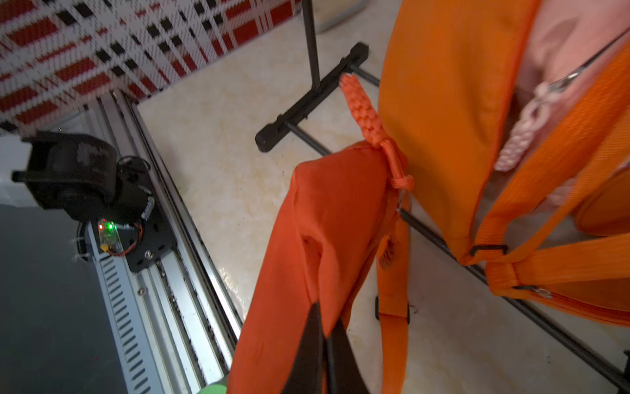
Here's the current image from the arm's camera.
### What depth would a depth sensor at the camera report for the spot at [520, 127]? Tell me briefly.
Roughly 16.7 cm.

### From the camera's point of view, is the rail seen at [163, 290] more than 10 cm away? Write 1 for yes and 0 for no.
1

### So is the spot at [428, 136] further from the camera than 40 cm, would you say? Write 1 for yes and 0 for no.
0

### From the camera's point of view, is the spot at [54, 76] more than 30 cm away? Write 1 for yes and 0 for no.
1

